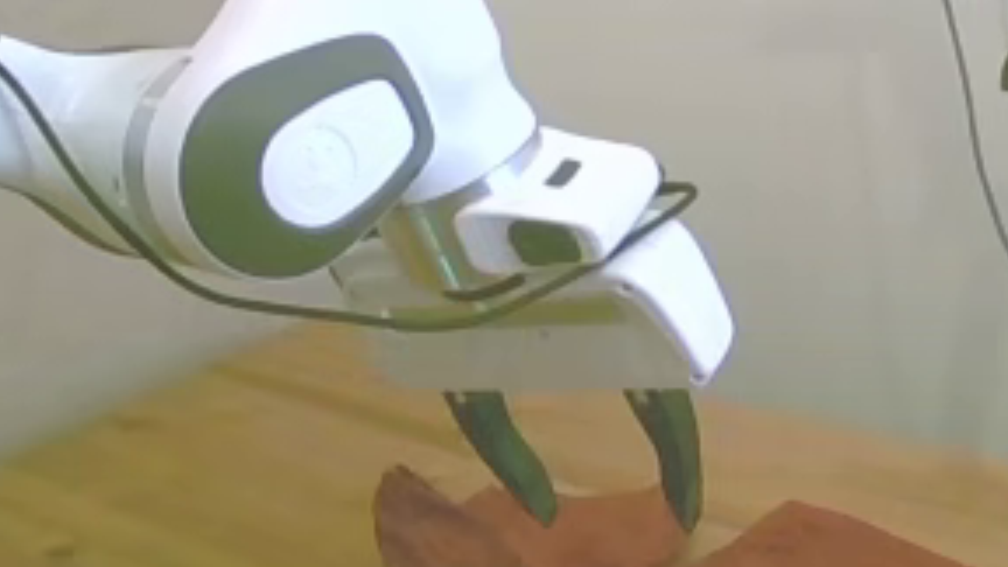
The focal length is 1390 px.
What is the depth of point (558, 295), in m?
0.625
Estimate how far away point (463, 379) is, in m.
0.684
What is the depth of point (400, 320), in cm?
68.6
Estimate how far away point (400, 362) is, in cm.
69.8
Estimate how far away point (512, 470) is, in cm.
71.4
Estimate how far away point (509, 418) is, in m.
0.711
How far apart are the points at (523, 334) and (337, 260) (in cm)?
11.4
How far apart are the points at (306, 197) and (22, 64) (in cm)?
14.9
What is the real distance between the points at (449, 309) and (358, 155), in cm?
15.1
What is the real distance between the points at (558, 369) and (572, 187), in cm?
10.2
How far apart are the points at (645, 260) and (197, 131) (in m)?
0.194
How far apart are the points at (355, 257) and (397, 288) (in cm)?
3.2
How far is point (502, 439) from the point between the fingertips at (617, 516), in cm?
7.2
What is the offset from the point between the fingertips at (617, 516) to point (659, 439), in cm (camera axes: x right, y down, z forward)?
1.5, -5.1, -6.1
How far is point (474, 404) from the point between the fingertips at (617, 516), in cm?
9.4
